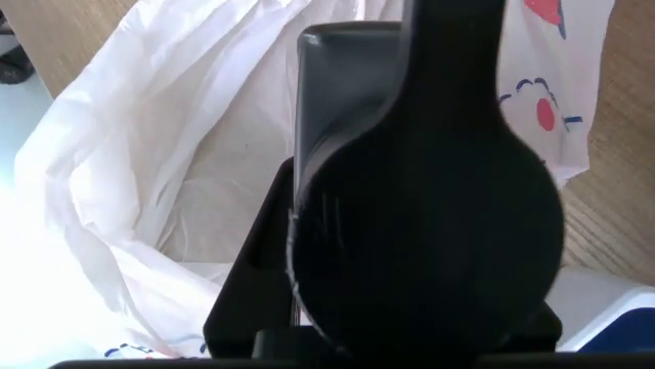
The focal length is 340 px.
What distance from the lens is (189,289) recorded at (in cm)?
17.6

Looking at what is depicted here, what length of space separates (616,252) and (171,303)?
8.75 inches

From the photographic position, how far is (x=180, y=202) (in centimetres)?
24.0

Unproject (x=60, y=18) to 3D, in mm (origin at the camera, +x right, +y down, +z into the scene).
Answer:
(-256, -157, 320)

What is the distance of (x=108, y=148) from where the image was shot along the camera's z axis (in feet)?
0.76

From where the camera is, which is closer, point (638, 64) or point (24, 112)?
point (638, 64)

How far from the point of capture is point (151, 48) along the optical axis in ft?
0.79

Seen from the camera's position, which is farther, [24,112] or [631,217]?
[24,112]

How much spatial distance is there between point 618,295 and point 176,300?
18.4cm

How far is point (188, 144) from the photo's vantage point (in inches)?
9.52

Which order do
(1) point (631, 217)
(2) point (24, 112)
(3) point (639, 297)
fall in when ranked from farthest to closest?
(2) point (24, 112) > (1) point (631, 217) > (3) point (639, 297)

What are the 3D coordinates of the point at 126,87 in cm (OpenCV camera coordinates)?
(-14.2, -6.7, 23.6)

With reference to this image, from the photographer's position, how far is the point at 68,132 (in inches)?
8.43

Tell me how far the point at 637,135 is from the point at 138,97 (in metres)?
0.30

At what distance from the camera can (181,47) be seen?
243 mm

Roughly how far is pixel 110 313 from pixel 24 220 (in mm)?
75

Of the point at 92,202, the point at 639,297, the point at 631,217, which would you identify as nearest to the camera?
the point at 639,297

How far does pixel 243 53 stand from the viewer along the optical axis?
9.42 inches

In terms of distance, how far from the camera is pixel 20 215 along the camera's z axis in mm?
172

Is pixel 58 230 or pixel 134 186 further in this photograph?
pixel 134 186

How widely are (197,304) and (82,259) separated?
0.06 meters

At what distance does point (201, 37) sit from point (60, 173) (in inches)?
5.09

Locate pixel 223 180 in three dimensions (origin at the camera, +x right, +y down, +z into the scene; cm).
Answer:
(-7.2, -0.1, 23.2)
